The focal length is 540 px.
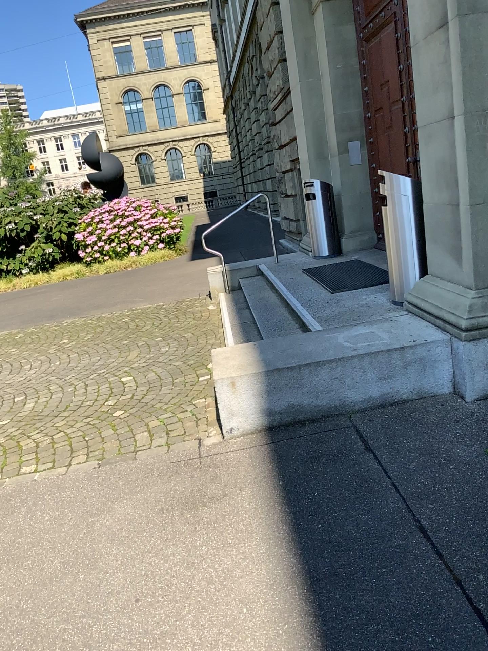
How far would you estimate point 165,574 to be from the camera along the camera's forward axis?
2.29 metres

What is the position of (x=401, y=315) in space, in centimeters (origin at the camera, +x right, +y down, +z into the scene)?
(113, -2, 389)

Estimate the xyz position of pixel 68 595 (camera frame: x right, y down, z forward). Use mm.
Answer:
(-723, 1148, 2260)

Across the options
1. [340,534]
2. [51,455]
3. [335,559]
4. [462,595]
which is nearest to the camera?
[462,595]

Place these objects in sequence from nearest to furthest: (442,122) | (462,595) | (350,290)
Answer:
(462,595), (442,122), (350,290)

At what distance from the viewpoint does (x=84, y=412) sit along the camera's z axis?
4180 mm

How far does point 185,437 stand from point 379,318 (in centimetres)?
163

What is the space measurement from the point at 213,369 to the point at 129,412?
3.43 feet

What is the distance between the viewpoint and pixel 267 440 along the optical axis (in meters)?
3.27

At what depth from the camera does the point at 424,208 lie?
3748 millimetres

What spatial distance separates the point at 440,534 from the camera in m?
2.22

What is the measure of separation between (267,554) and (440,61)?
2.92 metres

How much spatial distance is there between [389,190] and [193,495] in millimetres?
2577

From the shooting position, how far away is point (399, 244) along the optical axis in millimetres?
4059

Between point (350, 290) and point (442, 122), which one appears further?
point (350, 290)

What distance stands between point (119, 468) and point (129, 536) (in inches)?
27.2

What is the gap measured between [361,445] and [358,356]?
573 mm

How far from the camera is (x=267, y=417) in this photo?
11.0 feet

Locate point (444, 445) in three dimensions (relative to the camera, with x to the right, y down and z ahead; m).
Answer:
(1.06, 0.67, 2.86)

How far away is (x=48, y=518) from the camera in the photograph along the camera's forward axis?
2812 millimetres

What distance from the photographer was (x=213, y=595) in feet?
6.99

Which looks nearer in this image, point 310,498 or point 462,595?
point 462,595
